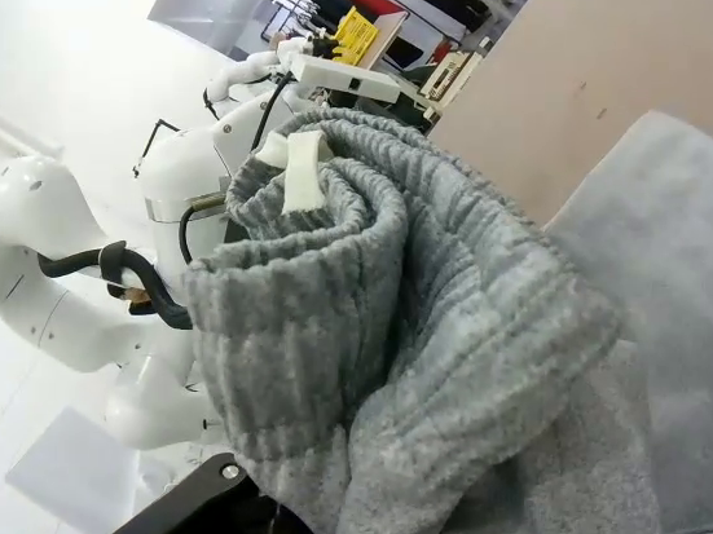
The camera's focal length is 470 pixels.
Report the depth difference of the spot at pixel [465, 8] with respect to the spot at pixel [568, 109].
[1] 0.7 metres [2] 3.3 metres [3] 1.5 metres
2
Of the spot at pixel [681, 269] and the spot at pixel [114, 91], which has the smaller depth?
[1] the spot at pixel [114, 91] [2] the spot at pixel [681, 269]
2
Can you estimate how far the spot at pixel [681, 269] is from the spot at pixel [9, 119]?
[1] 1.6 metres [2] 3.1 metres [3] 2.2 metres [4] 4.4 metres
4
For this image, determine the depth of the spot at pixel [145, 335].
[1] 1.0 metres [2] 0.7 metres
2
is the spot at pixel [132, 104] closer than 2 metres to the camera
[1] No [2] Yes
1
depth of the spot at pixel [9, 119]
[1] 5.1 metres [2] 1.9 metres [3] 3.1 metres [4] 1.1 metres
3
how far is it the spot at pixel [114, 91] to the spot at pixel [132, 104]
0.2 metres
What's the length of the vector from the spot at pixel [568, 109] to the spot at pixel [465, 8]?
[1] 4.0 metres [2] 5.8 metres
1
